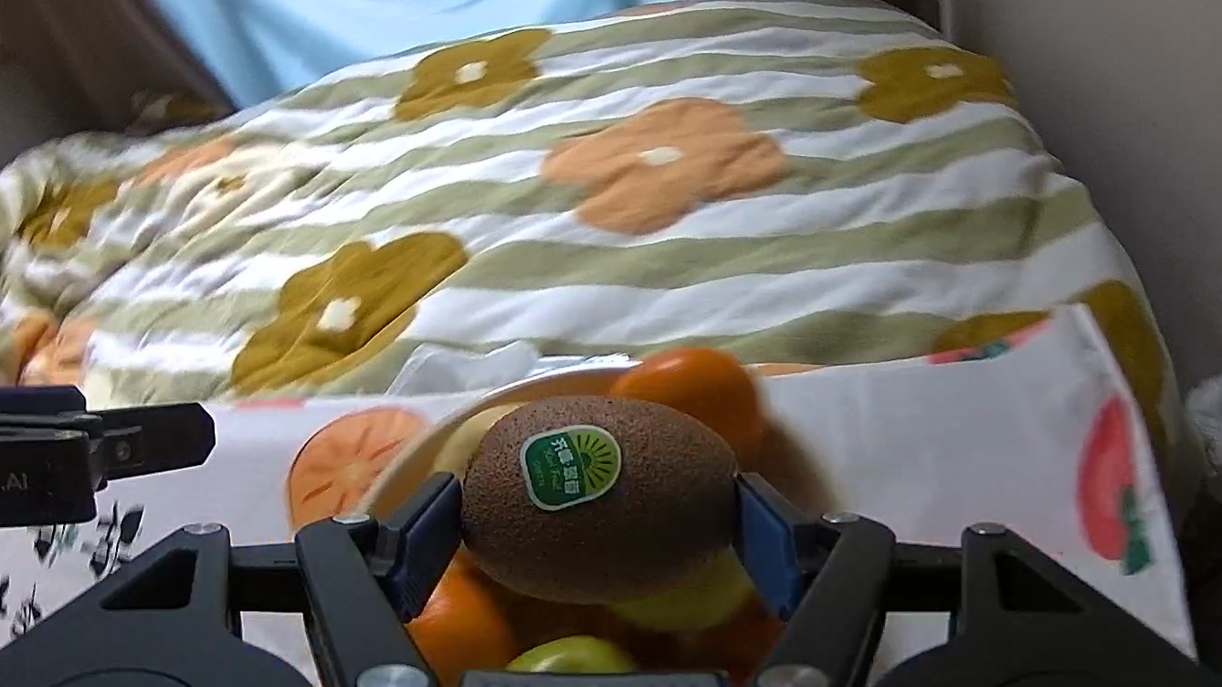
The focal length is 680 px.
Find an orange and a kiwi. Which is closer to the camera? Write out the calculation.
Orange: pixel (700, 383), depth ≈ 22.8 cm
Kiwi: pixel (598, 535), depth ≈ 12.0 cm
Depths: 12.0 < 22.8
Closer to the camera: kiwi
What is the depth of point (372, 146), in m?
1.001
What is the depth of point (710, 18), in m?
1.016
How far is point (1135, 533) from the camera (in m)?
0.175
